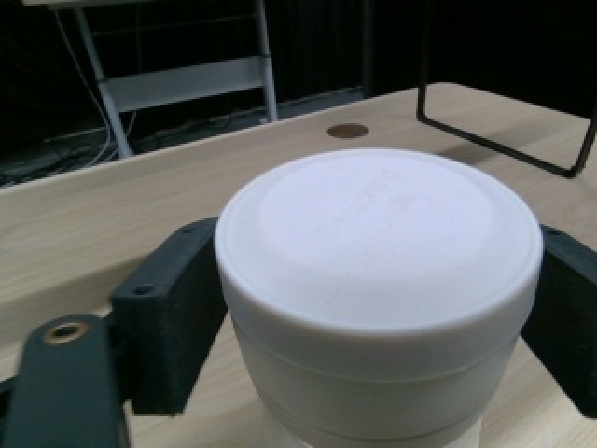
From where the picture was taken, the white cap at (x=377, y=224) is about 7.6 centimetres away.
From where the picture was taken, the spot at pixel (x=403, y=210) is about 8.0 centimetres away.
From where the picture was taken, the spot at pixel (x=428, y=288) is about 6.2 centimetres away.
